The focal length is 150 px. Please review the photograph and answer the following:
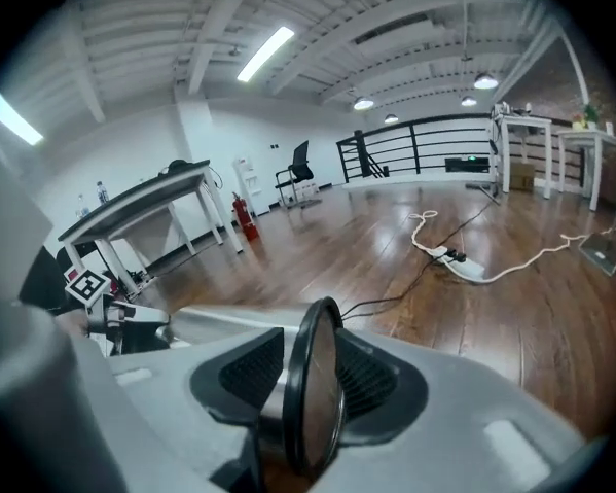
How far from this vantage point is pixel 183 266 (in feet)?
4.453

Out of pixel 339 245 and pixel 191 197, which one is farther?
pixel 191 197

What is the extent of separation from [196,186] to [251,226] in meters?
0.724

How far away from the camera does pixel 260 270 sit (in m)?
0.817

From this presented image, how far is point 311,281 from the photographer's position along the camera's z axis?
1.978 ft

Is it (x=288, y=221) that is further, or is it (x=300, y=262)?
(x=288, y=221)

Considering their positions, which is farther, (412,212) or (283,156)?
(283,156)

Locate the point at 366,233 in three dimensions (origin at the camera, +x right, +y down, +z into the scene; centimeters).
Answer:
(34.1, -7.9, 86.6)

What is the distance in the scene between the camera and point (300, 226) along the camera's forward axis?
1359 millimetres

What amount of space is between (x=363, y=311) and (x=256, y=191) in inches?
115.47

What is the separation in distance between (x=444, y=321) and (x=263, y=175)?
3538 mm

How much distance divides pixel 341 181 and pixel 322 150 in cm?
123.4

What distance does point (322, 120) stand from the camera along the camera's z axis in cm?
397.1

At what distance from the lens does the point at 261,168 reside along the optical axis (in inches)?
120.16

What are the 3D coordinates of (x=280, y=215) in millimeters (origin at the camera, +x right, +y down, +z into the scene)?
(-405, -451, 2218)

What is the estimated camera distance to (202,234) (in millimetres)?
2459

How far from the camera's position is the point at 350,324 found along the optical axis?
38.0cm

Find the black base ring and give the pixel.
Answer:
(313, 399)
